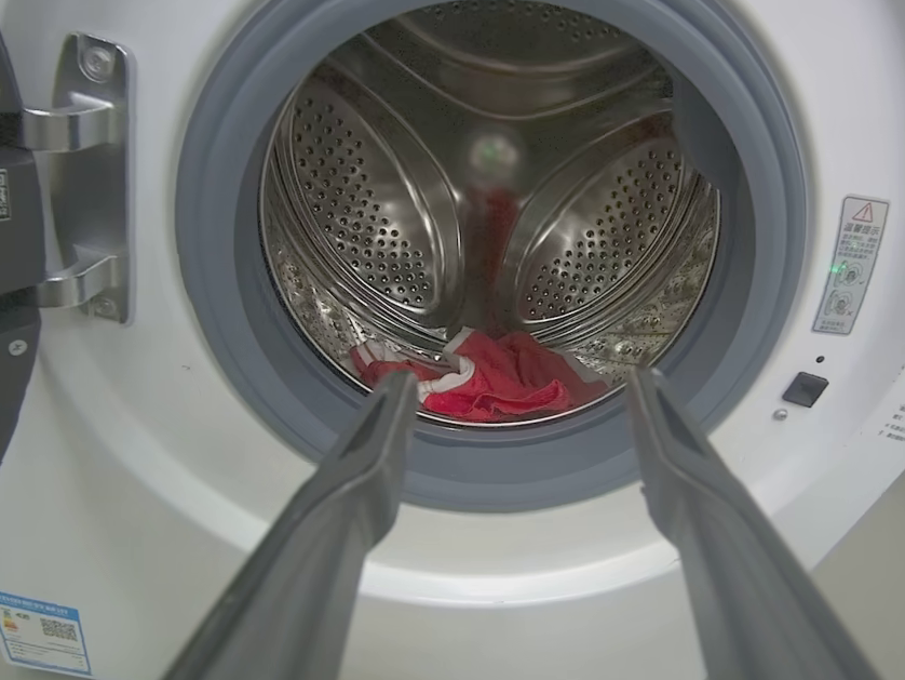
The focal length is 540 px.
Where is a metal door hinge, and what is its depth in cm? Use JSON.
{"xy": [77, 130], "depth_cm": 22.6}
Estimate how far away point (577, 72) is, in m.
0.584
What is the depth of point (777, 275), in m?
0.305
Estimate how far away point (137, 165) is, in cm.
26.0
